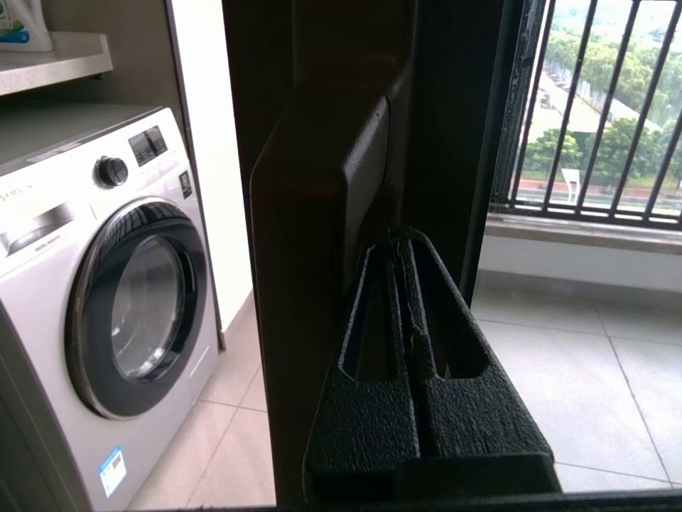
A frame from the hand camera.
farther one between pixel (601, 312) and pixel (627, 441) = pixel (601, 312)
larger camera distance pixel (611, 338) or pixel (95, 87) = pixel (611, 338)
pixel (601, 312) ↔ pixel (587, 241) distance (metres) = 0.31
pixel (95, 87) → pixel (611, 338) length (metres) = 1.90
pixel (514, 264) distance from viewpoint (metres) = 2.01
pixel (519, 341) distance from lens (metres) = 1.75
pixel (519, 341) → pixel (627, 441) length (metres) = 0.48
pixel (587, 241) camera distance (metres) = 1.88
